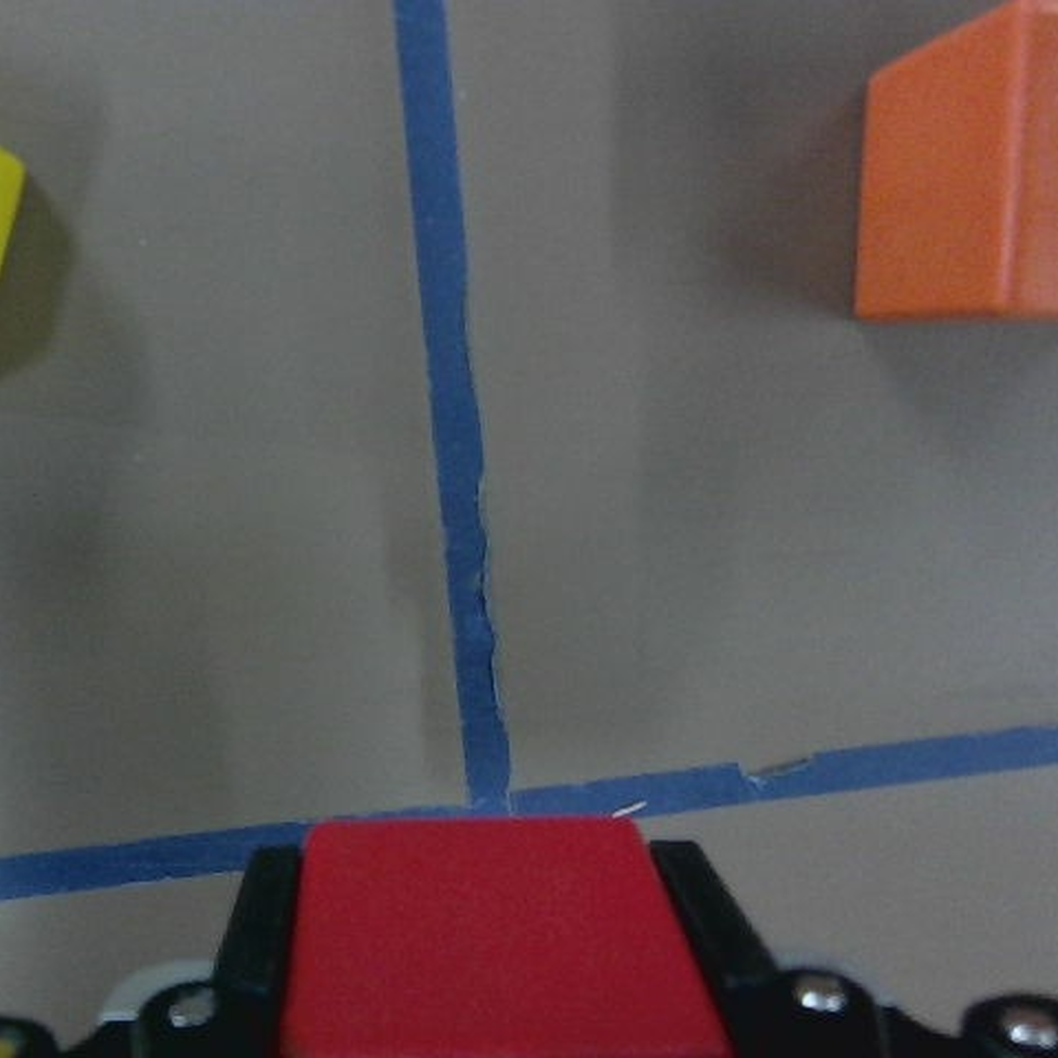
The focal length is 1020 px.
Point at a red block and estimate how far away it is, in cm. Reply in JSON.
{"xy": [481, 937], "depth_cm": 11.7}
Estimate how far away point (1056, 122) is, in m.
0.156
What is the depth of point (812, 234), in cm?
20.6
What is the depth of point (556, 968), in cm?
11.2
